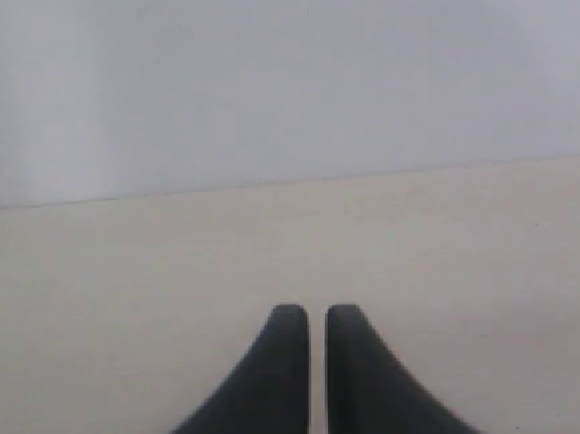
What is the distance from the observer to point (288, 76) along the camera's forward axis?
24.20 inches

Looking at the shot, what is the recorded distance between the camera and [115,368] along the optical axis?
44.1 centimetres

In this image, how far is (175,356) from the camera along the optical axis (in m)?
0.447

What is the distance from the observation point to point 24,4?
569 mm

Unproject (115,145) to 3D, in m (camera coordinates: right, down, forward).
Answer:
(-0.166, -0.068, 0.635)

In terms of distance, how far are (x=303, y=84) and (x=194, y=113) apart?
0.107 m

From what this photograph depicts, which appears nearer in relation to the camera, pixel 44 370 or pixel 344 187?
pixel 44 370

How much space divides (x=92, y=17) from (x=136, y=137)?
0.115 m

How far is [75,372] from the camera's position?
442 mm

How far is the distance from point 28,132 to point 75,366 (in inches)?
10.67

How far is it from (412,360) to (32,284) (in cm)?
31.3

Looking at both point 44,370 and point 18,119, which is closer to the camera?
point 44,370

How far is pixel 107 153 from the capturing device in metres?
0.639

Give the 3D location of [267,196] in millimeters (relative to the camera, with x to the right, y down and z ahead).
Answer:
(-23, -21, 656)

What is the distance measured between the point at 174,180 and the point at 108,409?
11.55 inches

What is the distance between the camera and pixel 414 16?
1.962ft

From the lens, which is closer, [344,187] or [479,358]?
[479,358]

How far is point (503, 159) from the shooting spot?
68.0 centimetres

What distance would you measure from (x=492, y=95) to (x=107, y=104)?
37.2 centimetres

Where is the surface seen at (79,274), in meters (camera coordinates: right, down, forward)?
(-0.173, 0.047, 0.551)

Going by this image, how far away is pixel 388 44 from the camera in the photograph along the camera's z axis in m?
0.608
